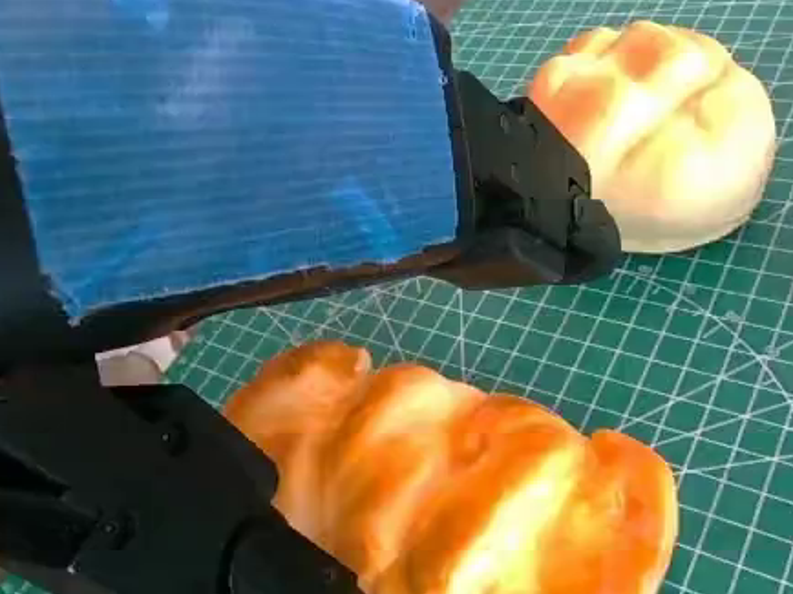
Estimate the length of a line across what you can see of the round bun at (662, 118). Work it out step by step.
Actual size ~ 7.4 cm
Edges: (606, 27), (732, 231)
Apparent size = sqrt((732 - 606)**2 + (231 - 27)**2) = 240 px
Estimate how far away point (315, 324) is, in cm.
24.5
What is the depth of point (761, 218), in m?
0.221
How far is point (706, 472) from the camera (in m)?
0.179
